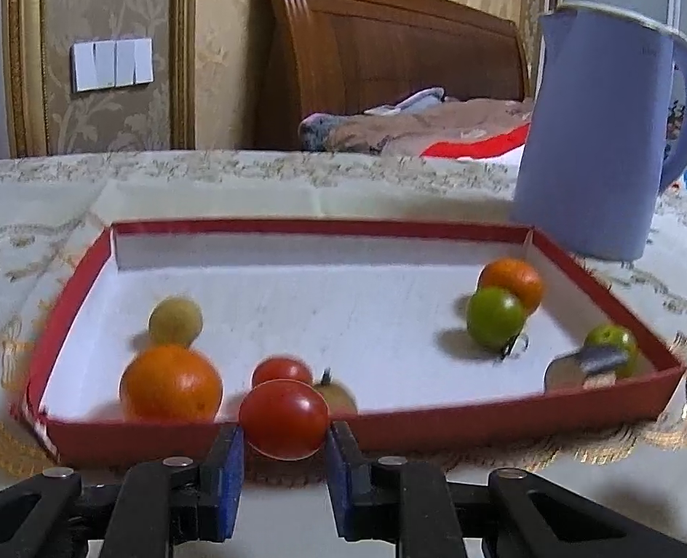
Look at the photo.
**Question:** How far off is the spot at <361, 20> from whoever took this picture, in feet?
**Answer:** 4.6 feet

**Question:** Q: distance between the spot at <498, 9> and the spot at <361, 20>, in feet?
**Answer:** 4.3 feet

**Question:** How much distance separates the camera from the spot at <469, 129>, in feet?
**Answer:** 4.7 feet

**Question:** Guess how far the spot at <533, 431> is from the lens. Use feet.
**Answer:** 0.8 feet

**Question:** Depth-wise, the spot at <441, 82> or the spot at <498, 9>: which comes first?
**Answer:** the spot at <441, 82>

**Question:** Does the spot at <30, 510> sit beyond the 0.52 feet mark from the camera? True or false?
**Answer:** false

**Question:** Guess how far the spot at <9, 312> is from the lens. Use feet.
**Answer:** 1.0 feet

